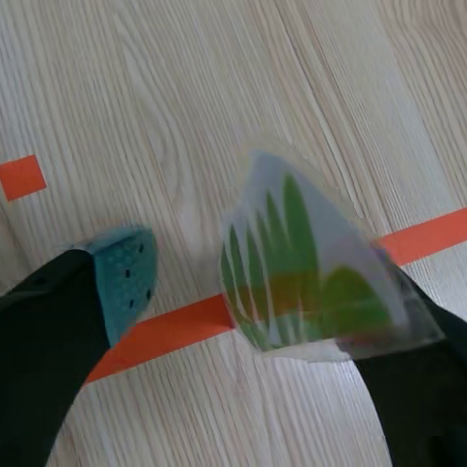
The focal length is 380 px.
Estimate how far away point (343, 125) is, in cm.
25.1
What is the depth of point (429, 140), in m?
0.26
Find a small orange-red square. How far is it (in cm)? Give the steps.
Pixel: (21, 179)
Endpoints: (1, 184), (40, 170)
Apparent span = √((40 - 1)² + (184 - 170)²) = 41 px
Physical span ≈ 2.1 cm
Distance = focal length × physical span / apparent span = 380 × 2.1 / 41 = 19.5 cm
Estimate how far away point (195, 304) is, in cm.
21.3
